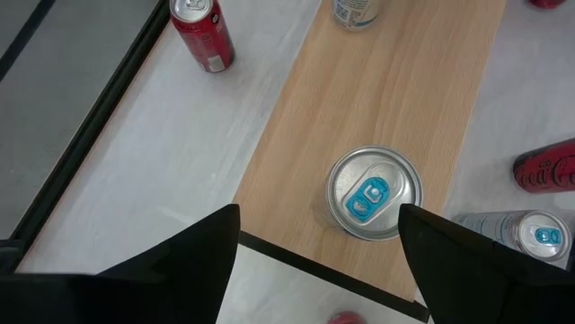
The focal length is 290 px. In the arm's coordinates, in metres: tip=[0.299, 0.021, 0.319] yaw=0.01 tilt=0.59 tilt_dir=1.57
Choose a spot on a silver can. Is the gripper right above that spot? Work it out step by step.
Silver can: pixel (374, 181)
Where the gripper would land: (299, 227)
Error right in the image ≈ 0.035 m
Error up in the image ≈ 0.021 m
Image right, in the arm's axes = (cos(yaw), sin(yaw)) = (cos(0.01), sin(0.01)) = (1.000, 0.010)
Image up, in the arm's axes = (-sin(yaw), cos(yaw)) = (-0.010, 1.000)
Move = error right × image right + error up × image up = 0.035 × (1.000, 0.010) + 0.021 × (-0.010, 1.000) = (0.035, 0.021) m
Target = tip + move = (0.299, 0.021) + (0.035, 0.021) = (0.334, 0.042) m
Length of the move = √(0.035² + 0.021²) = 0.041 m
Lined up (within 0.02 m)? 0.041 ≥ 0.02, so no
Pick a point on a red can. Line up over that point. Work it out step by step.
Red can: pixel (199, 22)
Where the gripper would land: (299, 227)
Error right in the image ≈ -0.122 m
Error up in the image ≈ 0.248 m
Image right, in the arm's axes = (cos(yaw), sin(yaw)) = (cos(0.01), sin(0.01)) = (1.000, 0.010)
Image up, in the arm's axes = (-sin(yaw), cos(yaw)) = (-0.010, 1.000)
Move = error right × image right + error up × image up = -0.122 × (1.000, 0.010) + 0.248 × (-0.010, 1.000) = (-0.124, 0.247) m
Target = tip + move = (0.299, 0.021) + (-0.124, 0.247) = (0.175, 0.268) m
Length of the move = √((-0.124)² + 0.247²) = 0.276 m
Lined up before the move (within 0.02 m)? 0.276 ≥ 0.02, so no
